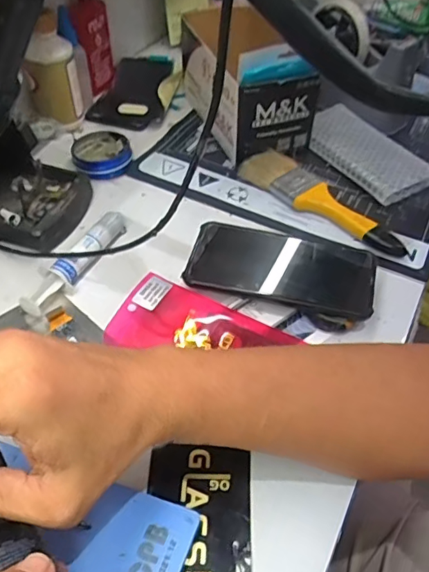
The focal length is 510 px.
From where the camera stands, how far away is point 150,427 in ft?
0.893

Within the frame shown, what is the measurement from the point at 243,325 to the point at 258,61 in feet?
0.860

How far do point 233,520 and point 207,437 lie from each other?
0.243 feet

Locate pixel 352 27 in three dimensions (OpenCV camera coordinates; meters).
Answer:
(0.183, -0.339, 0.682)

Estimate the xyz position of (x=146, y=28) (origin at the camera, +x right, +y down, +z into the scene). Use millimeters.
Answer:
(-97, -375, 780)

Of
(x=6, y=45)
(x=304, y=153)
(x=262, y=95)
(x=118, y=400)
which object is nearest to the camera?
(x=118, y=400)

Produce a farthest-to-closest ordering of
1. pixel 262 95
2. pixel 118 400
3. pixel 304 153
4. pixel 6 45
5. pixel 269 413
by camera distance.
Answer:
pixel 304 153 → pixel 262 95 → pixel 6 45 → pixel 269 413 → pixel 118 400

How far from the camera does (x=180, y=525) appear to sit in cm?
31.6

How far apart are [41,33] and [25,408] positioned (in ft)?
1.565

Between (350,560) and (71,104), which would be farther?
(71,104)

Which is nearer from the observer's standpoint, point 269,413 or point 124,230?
point 269,413

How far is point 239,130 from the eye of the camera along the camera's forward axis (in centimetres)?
57.4

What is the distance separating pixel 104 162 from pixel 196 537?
1.340 ft

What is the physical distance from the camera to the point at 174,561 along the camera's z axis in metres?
0.302

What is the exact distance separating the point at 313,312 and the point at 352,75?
0.191 metres

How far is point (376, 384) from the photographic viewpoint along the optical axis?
12.54 inches

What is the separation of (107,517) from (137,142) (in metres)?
0.438

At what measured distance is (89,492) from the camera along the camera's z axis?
9.79 inches

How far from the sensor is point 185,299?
1.472 ft

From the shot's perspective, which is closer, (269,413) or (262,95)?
(269,413)

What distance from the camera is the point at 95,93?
69.7cm

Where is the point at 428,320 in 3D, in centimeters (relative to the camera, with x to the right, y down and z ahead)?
(62.2, 10.1, 143.5)

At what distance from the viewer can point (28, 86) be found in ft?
1.985
